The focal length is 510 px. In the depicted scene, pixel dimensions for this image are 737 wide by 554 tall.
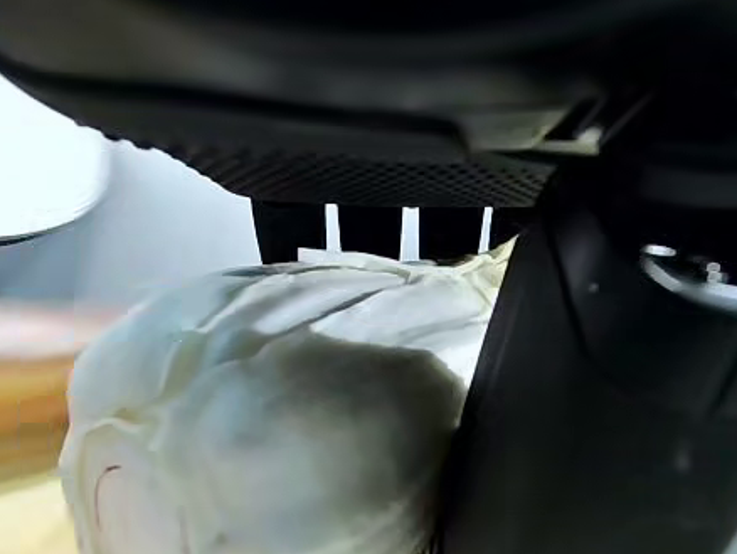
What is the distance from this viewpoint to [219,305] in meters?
0.086

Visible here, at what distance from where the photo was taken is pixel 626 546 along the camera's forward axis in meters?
0.058

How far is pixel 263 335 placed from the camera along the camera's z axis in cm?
8.1

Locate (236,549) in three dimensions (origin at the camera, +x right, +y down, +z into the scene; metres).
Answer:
(-0.020, 0.041, 0.075)

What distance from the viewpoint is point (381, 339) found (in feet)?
0.283

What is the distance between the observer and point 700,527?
0.178ft

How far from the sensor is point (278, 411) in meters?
0.075

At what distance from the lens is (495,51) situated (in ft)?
0.166

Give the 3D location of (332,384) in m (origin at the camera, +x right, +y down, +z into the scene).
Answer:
(-0.005, 0.017, 0.079)

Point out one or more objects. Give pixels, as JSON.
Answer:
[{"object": "cabbage", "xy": [265, 448]}]

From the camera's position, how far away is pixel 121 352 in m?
0.086

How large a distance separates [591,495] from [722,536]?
0.056 ft

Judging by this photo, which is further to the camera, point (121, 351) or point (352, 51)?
point (121, 351)

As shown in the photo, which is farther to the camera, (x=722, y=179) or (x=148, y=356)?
(x=148, y=356)

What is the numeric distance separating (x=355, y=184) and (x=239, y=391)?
0.124 feet

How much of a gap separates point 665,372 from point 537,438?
17 mm

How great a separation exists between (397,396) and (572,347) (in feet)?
0.114
